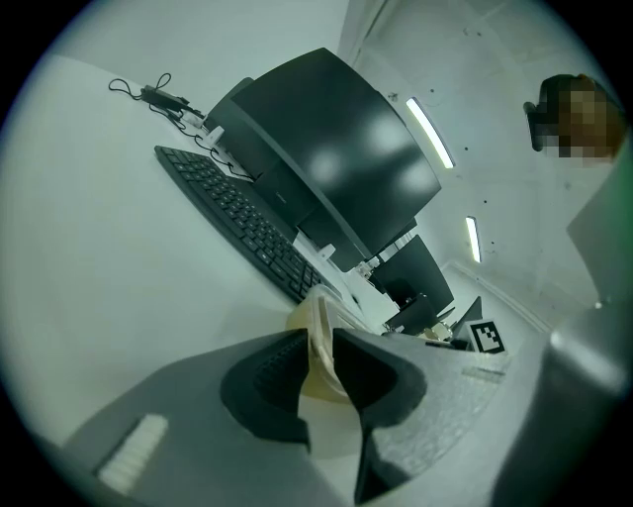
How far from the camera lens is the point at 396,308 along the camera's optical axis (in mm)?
424

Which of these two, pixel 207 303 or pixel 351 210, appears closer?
pixel 207 303

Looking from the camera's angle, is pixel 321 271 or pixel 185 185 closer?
pixel 185 185

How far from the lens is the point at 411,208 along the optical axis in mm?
347

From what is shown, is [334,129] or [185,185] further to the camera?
[334,129]

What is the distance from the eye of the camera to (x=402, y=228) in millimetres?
358

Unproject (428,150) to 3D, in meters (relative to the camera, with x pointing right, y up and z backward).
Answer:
(1.999, 1.864, -1.981)

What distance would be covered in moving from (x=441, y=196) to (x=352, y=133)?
11.027 feet

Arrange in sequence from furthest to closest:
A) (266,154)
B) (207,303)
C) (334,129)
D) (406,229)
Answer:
1. (406,229)
2. (266,154)
3. (334,129)
4. (207,303)

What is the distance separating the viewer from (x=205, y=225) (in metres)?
0.146

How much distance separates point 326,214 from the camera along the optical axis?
0.484 m

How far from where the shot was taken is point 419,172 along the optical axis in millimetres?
322

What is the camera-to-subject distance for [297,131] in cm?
26.9

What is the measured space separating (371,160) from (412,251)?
66.8 cm

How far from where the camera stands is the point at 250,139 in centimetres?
38.1

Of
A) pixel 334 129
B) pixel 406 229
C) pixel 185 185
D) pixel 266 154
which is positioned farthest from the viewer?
pixel 406 229

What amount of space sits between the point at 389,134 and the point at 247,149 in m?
0.414

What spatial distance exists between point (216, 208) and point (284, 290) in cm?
13.6

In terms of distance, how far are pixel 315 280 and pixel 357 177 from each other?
245 millimetres

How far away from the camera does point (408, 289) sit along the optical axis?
81.6cm

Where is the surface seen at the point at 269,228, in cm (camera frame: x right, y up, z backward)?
(-8.3, 4.5, -25.1)

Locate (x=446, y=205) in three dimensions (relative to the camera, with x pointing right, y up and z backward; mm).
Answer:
(2671, 1002, -2436)

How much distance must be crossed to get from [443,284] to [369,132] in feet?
3.233
